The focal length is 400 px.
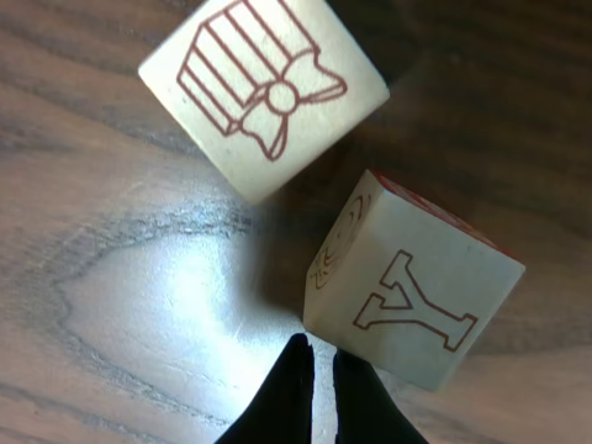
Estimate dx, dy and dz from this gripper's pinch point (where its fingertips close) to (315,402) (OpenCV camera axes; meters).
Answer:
(0.001, 0.017, 0.018)

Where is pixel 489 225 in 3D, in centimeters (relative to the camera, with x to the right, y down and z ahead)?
(4.8, 0.1, 9.6)

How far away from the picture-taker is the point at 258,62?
0.063 m

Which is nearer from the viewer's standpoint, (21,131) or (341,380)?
(341,380)

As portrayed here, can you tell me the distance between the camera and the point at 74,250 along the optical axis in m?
0.107

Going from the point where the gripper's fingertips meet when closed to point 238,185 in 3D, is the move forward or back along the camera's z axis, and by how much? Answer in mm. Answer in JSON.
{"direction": "back", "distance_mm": 27}

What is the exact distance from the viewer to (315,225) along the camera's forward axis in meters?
0.100

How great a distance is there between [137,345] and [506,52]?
119 millimetres

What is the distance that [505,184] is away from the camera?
94 millimetres

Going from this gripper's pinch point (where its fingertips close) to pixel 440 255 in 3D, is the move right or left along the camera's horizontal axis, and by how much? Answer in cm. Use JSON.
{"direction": "right", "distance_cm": 2.2}

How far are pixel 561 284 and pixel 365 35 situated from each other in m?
0.079

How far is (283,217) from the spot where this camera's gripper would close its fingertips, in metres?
0.037

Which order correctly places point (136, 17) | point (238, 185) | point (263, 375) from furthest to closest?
point (263, 375) > point (136, 17) > point (238, 185)

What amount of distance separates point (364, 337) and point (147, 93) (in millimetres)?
73

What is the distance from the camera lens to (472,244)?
0.071 meters

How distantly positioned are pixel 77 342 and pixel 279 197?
2.78 inches

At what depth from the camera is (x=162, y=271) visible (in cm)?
10.6

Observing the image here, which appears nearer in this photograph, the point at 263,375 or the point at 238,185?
the point at 238,185

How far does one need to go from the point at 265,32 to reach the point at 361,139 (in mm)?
39

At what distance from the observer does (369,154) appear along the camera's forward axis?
0.095 metres

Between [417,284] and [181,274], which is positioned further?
[181,274]

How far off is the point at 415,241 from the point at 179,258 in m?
0.062

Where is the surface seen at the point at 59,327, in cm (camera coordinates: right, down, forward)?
(-6.5, 2.9, 11.3)

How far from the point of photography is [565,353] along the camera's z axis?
103mm

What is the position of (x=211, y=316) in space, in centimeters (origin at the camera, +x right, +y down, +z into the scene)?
(-2.2, 2.5, 10.8)

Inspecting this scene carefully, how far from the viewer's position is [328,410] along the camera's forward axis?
0.113 m

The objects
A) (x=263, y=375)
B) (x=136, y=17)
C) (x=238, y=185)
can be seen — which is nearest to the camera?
(x=238, y=185)
